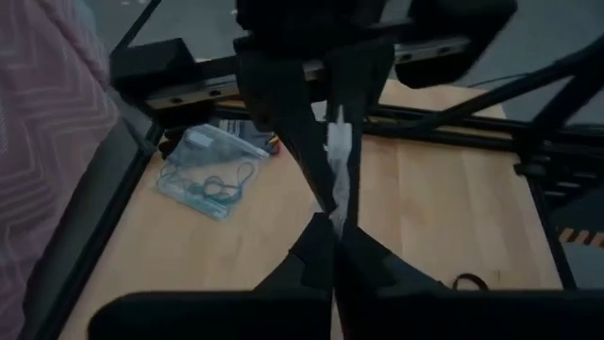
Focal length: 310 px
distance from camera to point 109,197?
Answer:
Maybe 0.507 m.
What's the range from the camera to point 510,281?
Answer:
About 0.469 m from the camera.
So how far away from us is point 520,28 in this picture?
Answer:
Depth: 2.245 m.
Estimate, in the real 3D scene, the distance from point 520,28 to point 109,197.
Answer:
About 2.830 m, straight-line.
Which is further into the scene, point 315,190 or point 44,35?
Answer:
The more distant is point 44,35.
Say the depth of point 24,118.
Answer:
0.942 m from the camera.
